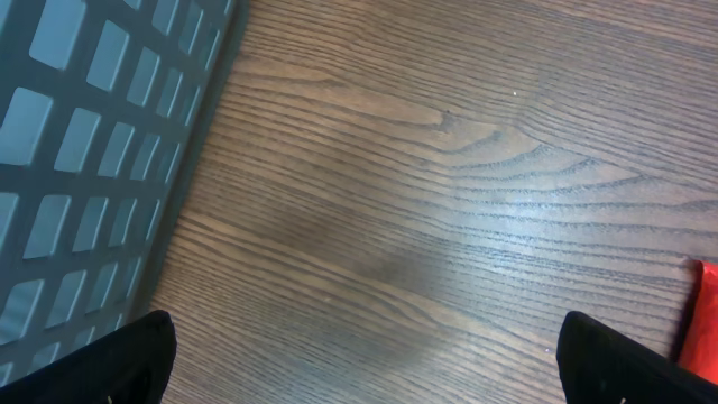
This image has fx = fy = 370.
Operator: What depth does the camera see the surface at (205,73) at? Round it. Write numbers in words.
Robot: Nine inches
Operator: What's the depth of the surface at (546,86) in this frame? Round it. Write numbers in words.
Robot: Ten inches
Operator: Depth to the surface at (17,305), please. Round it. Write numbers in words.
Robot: Six inches
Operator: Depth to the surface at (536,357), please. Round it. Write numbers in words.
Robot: Nine inches
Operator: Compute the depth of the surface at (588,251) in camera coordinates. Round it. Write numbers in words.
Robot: Nine inches
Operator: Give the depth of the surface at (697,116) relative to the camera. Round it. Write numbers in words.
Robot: Nine inches
